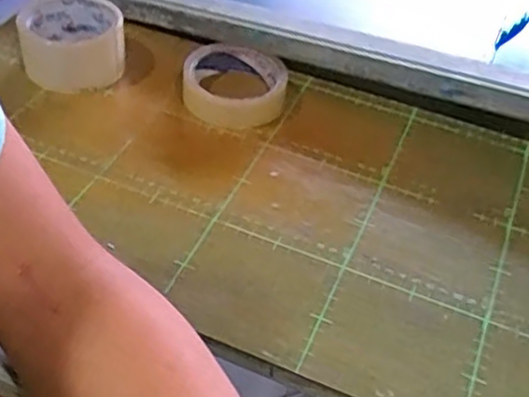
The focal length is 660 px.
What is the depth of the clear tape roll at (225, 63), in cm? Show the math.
Opposite edges: (181, 85), (287, 85)
Actual size ≈ 9.4 cm
Size in the image = 287 - 181 = 106 px
Depth = focal length · actual size / size in the image = 660 · 9.4 / 106 = 58.5 cm
